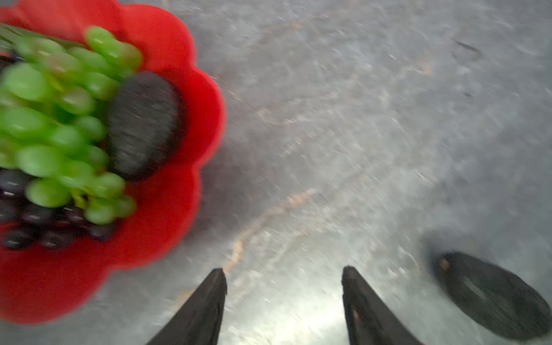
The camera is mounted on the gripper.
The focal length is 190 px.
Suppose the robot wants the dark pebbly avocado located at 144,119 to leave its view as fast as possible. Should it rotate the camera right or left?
right
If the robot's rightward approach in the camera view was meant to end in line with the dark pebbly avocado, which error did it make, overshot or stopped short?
overshot
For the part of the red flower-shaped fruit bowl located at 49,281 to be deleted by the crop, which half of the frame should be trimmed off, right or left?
left
